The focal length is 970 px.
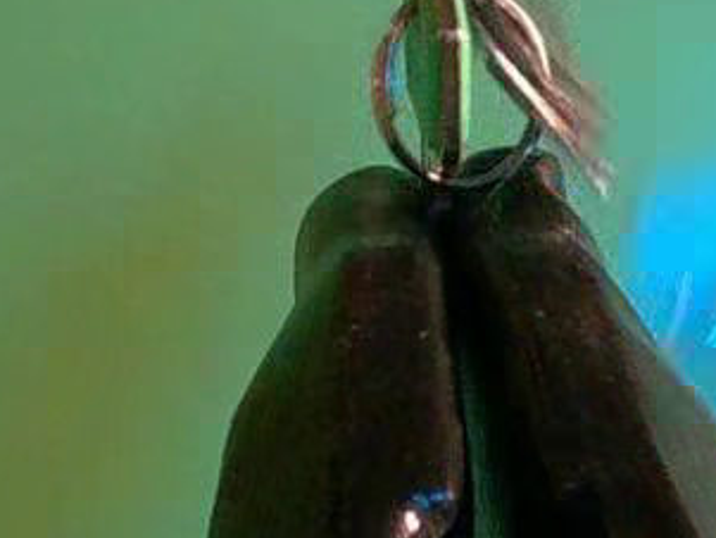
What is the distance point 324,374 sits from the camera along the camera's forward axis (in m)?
0.067

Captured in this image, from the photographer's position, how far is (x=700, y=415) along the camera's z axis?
70 millimetres

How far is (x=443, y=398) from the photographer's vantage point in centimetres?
6.7

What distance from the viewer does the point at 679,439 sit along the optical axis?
66 millimetres

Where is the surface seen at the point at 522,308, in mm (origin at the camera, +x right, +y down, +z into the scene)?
(12, 3, 72)

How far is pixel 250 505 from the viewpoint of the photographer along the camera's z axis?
63 millimetres

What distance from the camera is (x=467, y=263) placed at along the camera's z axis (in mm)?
80

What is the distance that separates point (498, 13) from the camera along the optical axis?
0.094 metres

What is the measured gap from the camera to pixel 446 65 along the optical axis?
0.089m

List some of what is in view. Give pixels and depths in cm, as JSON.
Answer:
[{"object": "keys", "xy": [453, 63], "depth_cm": 8.9}]

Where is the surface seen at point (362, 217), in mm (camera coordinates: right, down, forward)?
(0, -5, 84)
